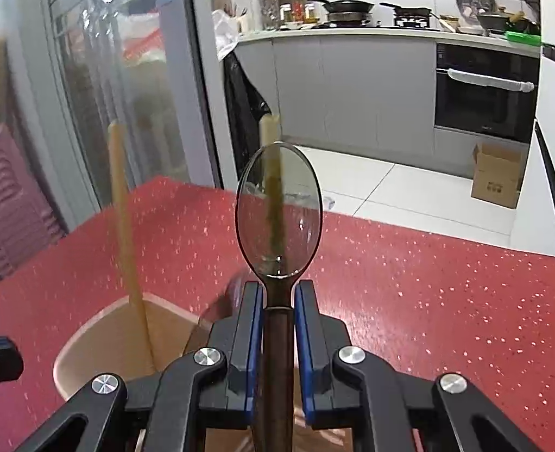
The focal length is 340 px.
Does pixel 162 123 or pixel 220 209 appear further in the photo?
pixel 162 123

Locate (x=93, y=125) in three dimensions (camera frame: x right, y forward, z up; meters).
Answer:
(-0.578, 0.898, 0.306)

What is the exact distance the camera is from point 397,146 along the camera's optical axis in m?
1.825

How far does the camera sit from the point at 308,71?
1.910 meters

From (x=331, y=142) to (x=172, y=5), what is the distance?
5.737ft

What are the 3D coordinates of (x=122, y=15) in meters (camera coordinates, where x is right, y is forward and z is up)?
(-0.336, 0.559, 0.449)

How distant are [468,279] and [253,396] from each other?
34.1cm

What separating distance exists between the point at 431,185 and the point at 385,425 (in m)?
1.781

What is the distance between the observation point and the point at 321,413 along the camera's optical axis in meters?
0.068

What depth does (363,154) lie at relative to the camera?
6.543ft

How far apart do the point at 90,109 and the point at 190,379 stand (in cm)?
102.7

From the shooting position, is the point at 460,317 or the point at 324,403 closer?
the point at 324,403

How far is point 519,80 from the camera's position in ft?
3.920

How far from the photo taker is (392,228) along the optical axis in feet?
1.416

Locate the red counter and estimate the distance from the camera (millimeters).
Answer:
(448,299), 312 millimeters

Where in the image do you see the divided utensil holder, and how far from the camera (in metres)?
(95, 338), 0.157 metres

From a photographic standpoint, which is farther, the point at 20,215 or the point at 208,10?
the point at 20,215

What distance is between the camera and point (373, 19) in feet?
5.683

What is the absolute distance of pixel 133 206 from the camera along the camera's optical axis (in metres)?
0.560
